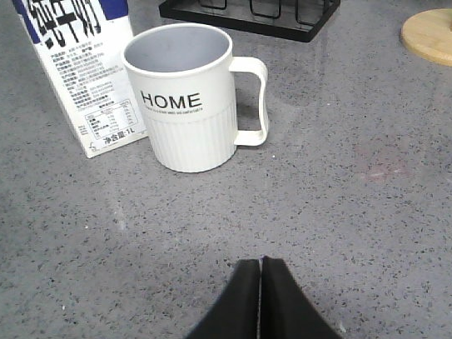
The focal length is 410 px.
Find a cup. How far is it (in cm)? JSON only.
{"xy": [187, 96], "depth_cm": 29.6}
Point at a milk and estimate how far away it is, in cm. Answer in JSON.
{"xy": [79, 79], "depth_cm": 33.1}
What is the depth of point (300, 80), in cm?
45.4
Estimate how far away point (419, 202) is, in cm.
31.9
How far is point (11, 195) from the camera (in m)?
0.34
